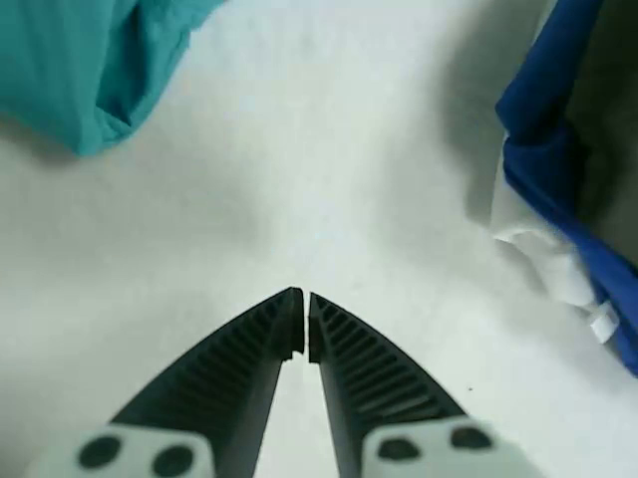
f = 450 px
**Question:** Say the depth of the blue shirt located at (557, 189). [inches] Leave out the unit.
**Answer:** 5.1

**Question:** I'd like to know the distance between pixel (515, 227) and the teal shirt located at (90, 59). [inches] Leave out the unit.
**Answer:** 5.4

**Question:** How far off is the teal shirt located at (90, 59) from whoever took this picture in inches? Leave out the unit.
**Answer:** 4.7

**Question:** Depth to pixel (576, 400), please. [inches] Leave out the unit.
**Answer:** 7.2

**Question:** Using depth, how far is pixel (295, 423) from the blue shirt located at (557, 189) in inches? Leave out the unit.
**Answer:** 4.4

**Question:** Please estimate how far pixel (265, 203) lies from pixel (393, 53). [inches] Leave out the unit.
**Answer:** 2.7

**Question:** how far is pixel (576, 400) from pixel (403, 374) in real life
[inches] Leave out the unit.
**Answer:** 5.1

**Question:** Looking at this photo, would you say pixel (586, 177) is nearer to the camera than pixel (265, 203)? Write 1 for yes and 0 for no.
**Answer:** 1

